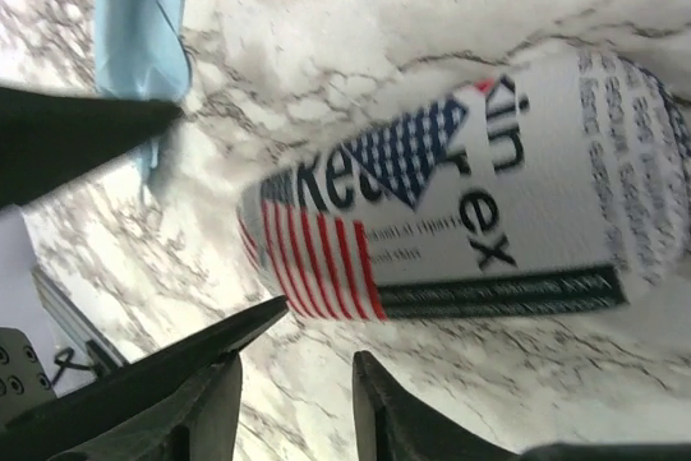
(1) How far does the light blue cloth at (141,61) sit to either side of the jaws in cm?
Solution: 8.5 cm to the left, approximately.
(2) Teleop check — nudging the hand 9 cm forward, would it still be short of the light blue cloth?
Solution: Yes.
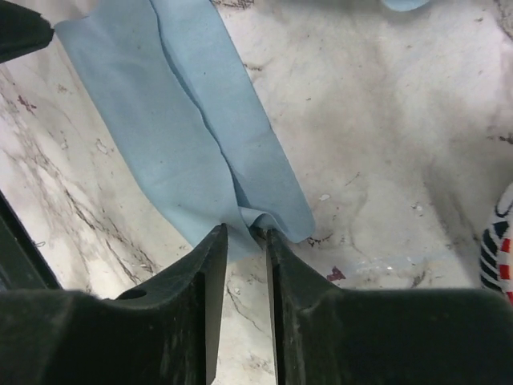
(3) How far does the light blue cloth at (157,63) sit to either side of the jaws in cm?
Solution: 4.0 cm to the left, approximately.
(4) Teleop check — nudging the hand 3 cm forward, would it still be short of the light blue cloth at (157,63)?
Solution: Yes.
